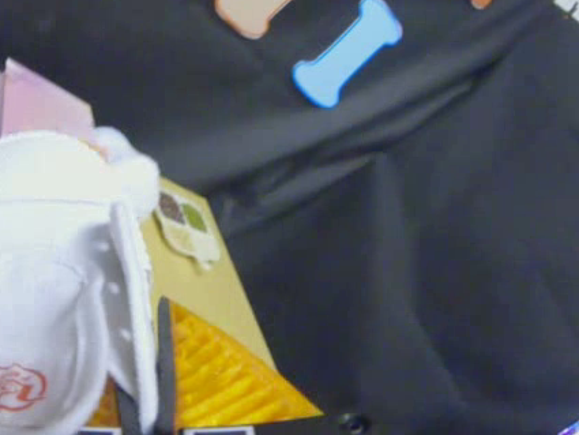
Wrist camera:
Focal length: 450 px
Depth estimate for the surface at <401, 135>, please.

121.4 cm

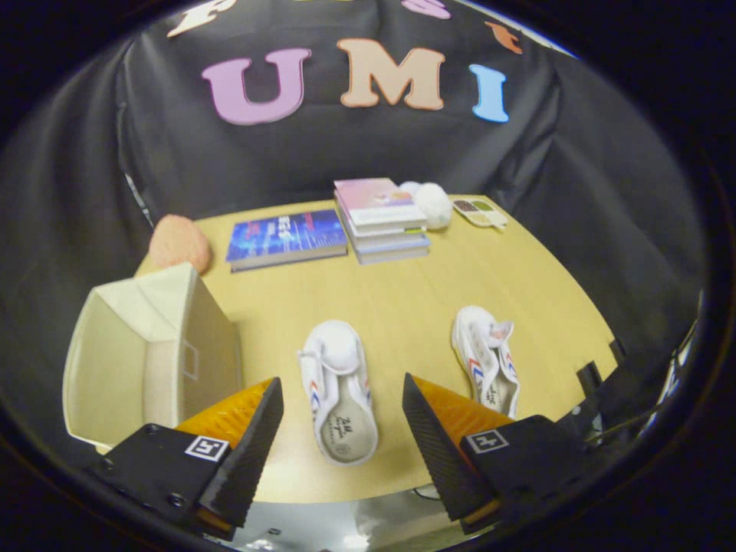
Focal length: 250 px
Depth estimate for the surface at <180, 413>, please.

12.6 cm

